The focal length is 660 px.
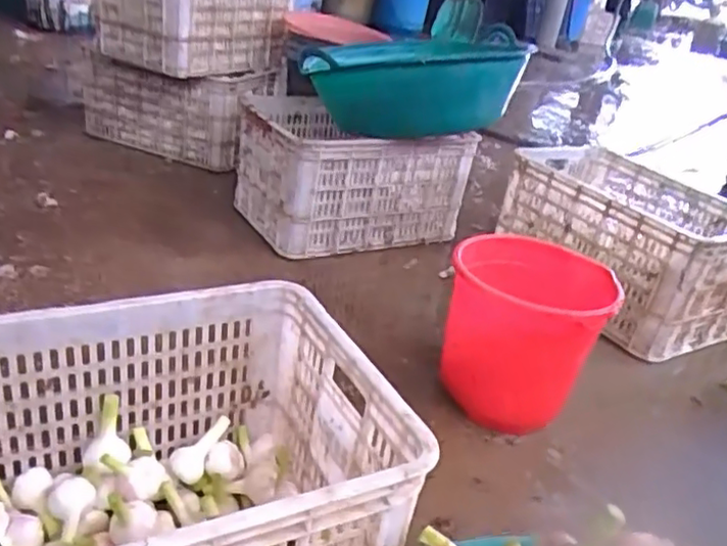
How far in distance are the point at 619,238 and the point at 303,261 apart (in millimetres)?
735

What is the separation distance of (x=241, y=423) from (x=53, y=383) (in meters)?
0.266

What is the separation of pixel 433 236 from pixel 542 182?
1.047ft

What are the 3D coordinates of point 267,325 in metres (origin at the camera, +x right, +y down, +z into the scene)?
(-0.127, 0.069, 0.868)

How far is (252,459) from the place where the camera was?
910 millimetres

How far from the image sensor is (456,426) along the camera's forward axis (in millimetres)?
1114

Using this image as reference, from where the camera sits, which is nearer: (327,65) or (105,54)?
(327,65)

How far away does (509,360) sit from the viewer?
1076mm

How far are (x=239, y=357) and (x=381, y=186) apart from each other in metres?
0.809

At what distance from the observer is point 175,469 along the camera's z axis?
0.833 meters

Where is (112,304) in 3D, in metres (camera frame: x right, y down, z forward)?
(-0.289, 0.036, 0.759)

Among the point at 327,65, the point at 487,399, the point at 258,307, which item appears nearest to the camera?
the point at 258,307

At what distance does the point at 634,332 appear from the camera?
139.1 centimetres

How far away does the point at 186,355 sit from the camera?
2.750 ft

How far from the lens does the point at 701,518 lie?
1.209 meters

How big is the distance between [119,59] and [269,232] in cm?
81.9

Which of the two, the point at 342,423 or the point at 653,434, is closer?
the point at 342,423

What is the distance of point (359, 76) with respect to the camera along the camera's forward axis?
4.888 feet

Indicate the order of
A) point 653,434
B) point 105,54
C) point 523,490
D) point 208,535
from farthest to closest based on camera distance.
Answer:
point 105,54 > point 653,434 > point 523,490 > point 208,535

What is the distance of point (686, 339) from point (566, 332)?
0.596 metres

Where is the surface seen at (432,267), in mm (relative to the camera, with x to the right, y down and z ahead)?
(175, -14, 1671)

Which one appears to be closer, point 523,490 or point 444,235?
point 523,490

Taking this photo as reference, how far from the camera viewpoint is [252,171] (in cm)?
168.3
